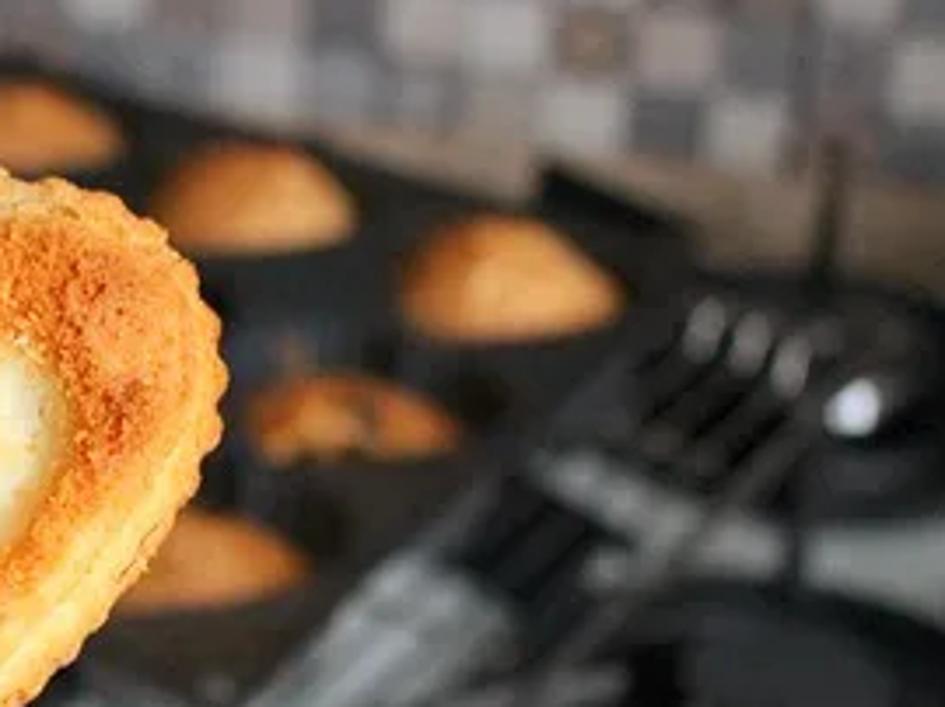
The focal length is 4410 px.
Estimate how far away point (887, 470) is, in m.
1.23
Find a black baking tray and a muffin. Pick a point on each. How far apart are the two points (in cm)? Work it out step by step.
Black baking tray: at (253, 348), depth ≈ 119.9 cm
Muffin: at (505, 285), depth ≈ 120.7 cm
Gap in the image plane ≈ 7.2 cm
Depth gap = 120.7 − 119.9 = 0.8 cm
Straight-line distance = √(gap in the image plane² + depth gap²) = √(7.2² + 0.8²) = 7.2 cm
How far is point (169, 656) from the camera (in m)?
1.08
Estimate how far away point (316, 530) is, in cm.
114.2
